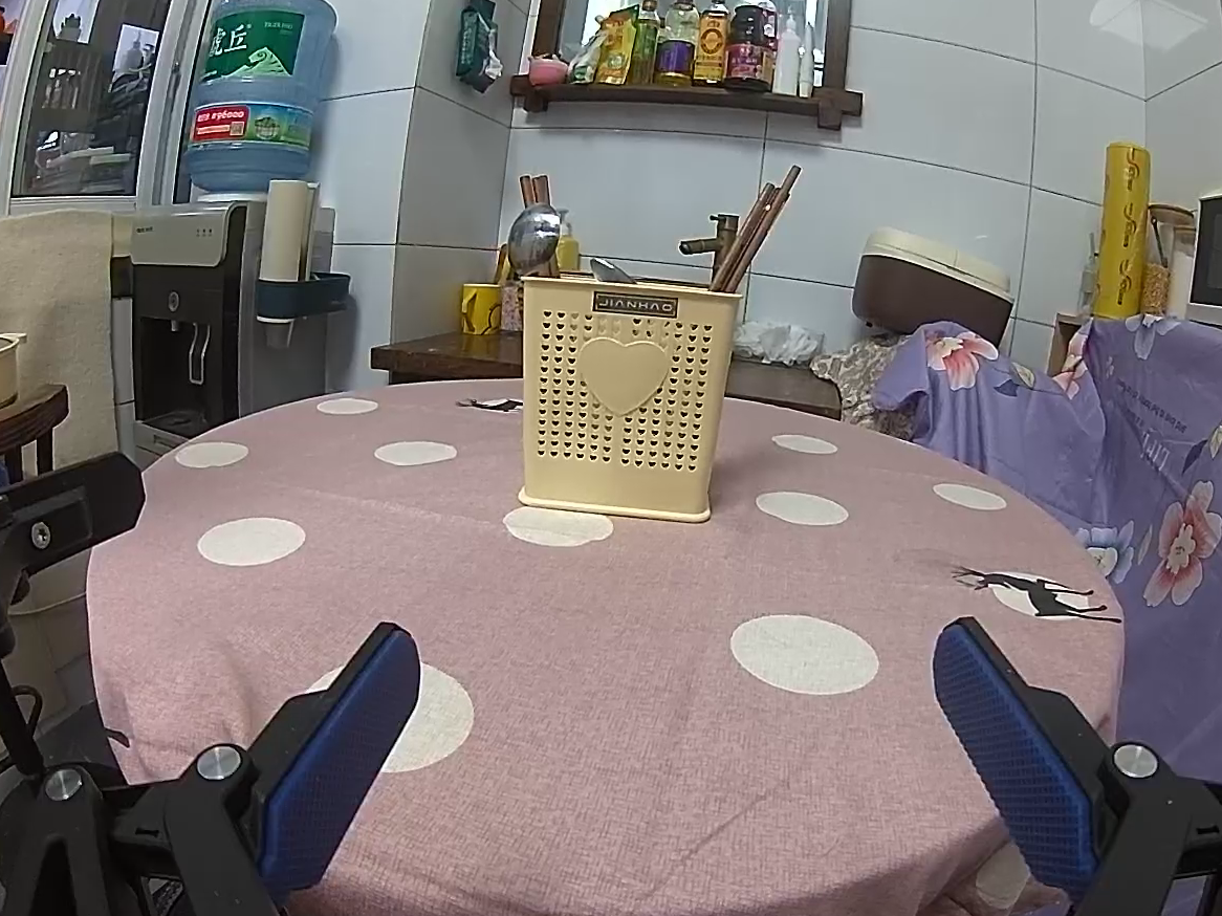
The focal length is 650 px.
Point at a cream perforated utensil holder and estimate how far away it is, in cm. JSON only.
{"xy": [624, 368], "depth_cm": 41.0}
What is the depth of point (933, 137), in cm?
119.3
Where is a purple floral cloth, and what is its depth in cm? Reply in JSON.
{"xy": [1188, 486], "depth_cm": 61.8}
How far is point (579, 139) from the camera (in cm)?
133.9
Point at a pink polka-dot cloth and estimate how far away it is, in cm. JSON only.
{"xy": [676, 827], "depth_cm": 18.2}
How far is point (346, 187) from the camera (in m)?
1.05
